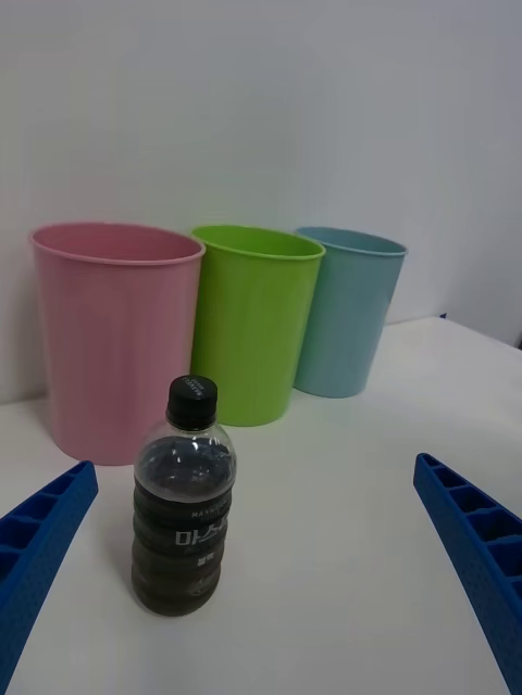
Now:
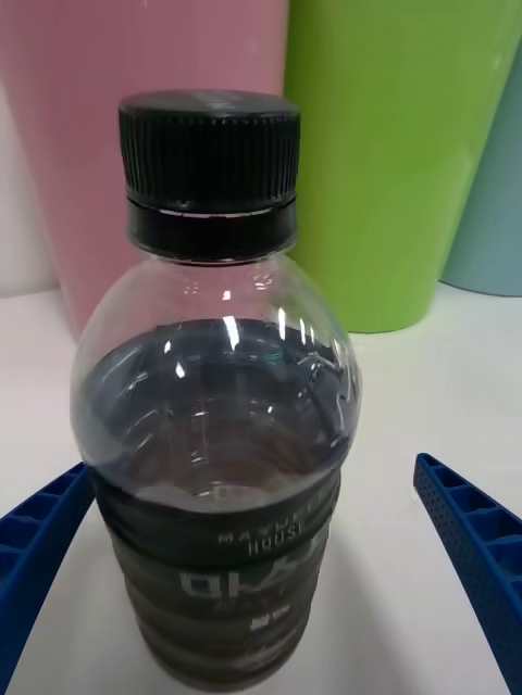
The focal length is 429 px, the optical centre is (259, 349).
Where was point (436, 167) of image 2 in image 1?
[280, 334]
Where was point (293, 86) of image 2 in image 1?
[201, 290]
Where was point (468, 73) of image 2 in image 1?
[291, 293]
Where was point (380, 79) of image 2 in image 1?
[248, 295]
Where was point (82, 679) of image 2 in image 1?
[107, 620]
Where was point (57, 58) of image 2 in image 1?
[87, 300]
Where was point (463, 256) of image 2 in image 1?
[306, 373]
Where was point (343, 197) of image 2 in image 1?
[230, 349]
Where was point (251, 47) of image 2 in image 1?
[184, 292]
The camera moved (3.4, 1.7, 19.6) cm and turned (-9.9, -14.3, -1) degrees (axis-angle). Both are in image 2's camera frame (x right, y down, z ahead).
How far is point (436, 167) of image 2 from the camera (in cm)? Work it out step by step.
Match in image 1: (280, 334)
Lens distortion: small
Without the rotation = (280, 334) rotated by (9.9, 14.3, 1) degrees = (394, 257)
Shift in y = 257 - 167 = 90 px
Pixels from centre = 257 - 349 = -92 px
Depth = (focal length * move down - pixels from centre * move ahead) / shift = (429 * 1.7 - (-92) * 19.6) / 90 = (729.3 - (-1803.2)) / 90 = 2532.5 / 90 = 28.1 cm
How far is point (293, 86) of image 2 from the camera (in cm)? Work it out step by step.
Match in image 1: (201, 290)
Lens distortion: small
Without the rotation = (201, 290) rotated by (9.9, 14.3, 1) degrees = (310, 212)
Shift in y = 212 - 86 = 126 px
Pixels from centre = 212 - 349 = -137 px
Depth = (focal length * move down - pixels from centre * move ahead) / shift = (429 * 1.7 - (-137) * 19.6) / 126 = (729.3 - (-2685.2)) / 126 = 3414.5 / 126 = 27.1 cm
